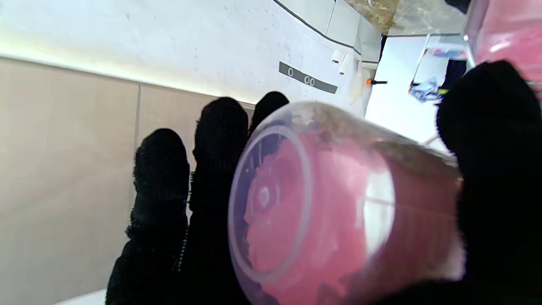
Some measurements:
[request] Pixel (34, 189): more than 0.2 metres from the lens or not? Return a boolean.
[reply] True
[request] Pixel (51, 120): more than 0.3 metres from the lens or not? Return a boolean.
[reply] True
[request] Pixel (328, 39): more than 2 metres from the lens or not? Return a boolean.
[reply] False
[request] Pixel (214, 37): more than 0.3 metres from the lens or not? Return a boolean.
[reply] True
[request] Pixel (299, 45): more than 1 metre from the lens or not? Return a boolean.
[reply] False
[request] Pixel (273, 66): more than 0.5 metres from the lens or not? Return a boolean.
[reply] True
